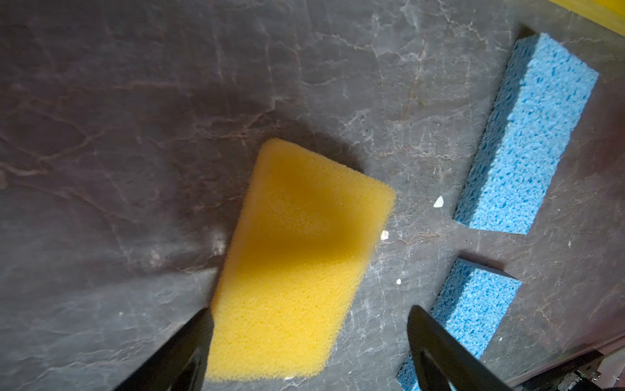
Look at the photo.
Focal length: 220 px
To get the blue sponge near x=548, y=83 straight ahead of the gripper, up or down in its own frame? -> up
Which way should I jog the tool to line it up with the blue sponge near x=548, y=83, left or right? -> right
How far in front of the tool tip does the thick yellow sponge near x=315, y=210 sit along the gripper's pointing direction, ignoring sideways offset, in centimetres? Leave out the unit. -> 2.5
